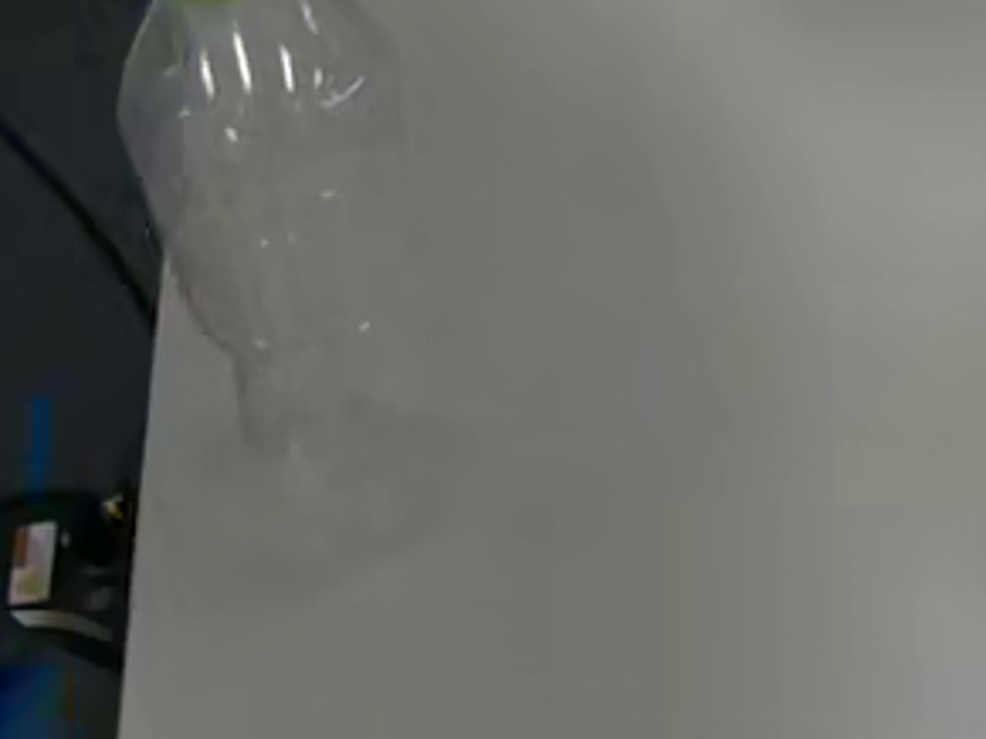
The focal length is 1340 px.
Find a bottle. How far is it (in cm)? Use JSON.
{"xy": [265, 137], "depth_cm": 28.1}
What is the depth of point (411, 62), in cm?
55.3
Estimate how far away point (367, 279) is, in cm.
32.0
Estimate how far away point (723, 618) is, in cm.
37.6
